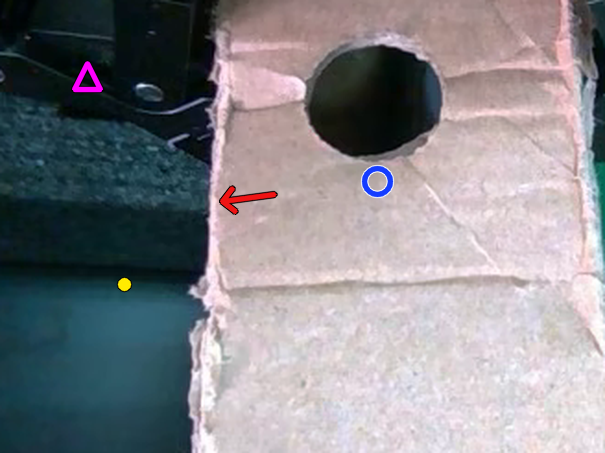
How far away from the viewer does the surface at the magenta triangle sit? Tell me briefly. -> Depth: 13.2 centimetres.
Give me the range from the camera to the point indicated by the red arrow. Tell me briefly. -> 11.1 centimetres or so.
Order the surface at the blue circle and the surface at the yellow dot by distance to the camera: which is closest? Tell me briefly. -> Going with the surface at the blue circle.
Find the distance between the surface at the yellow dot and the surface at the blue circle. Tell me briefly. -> ~35.0 centimetres
